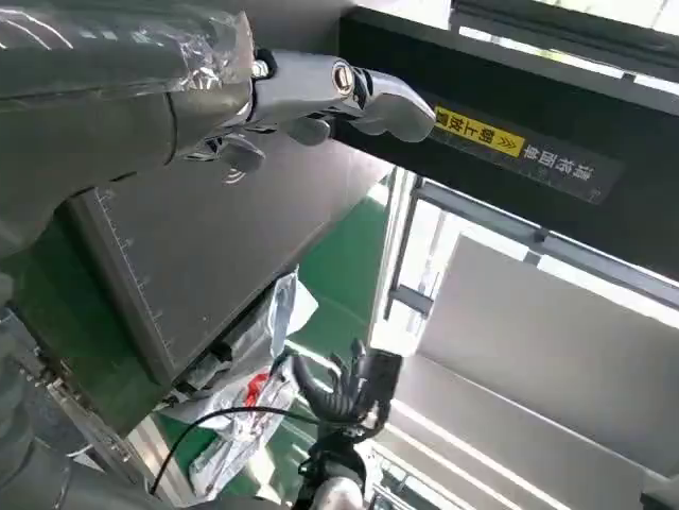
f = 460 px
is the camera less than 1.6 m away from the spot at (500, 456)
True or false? False
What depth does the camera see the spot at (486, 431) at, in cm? 339.7
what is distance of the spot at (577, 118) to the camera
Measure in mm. 374
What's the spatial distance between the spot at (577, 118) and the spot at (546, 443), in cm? 350.8
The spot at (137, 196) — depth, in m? 0.321
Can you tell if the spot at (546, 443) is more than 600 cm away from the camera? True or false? False
